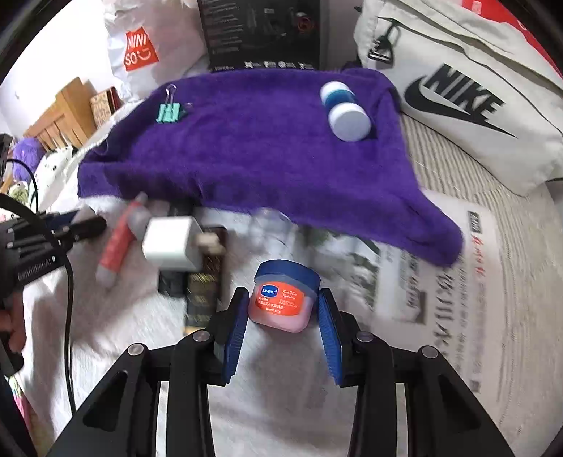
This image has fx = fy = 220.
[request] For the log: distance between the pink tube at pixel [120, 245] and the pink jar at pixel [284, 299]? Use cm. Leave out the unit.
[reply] 13.7
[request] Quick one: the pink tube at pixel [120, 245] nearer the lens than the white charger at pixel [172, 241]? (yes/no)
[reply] no
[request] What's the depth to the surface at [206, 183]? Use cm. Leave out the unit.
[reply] 14.3
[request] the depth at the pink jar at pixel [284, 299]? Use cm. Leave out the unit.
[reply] 10.7
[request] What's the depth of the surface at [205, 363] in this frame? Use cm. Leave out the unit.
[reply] 6.3
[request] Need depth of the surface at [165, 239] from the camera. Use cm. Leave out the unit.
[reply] 11.0
